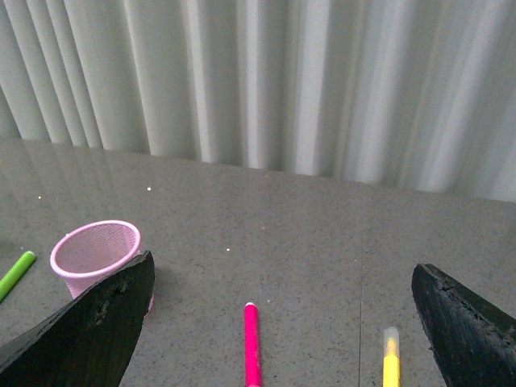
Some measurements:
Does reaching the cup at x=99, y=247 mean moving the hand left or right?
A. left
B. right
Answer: A
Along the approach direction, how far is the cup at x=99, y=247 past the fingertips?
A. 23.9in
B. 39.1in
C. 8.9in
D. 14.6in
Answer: C
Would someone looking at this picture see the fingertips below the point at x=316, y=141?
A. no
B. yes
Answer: B
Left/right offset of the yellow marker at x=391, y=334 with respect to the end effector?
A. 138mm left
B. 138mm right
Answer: B
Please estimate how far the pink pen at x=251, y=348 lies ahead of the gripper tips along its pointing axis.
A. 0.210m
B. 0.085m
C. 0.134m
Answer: C
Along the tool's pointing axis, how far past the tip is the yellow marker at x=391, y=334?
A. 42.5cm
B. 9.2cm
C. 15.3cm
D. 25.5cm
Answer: C
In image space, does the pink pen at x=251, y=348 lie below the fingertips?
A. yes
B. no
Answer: A
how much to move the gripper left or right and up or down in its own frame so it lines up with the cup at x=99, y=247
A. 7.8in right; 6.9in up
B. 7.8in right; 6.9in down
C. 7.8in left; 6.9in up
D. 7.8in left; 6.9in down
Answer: D
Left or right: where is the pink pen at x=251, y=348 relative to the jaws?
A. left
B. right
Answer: A
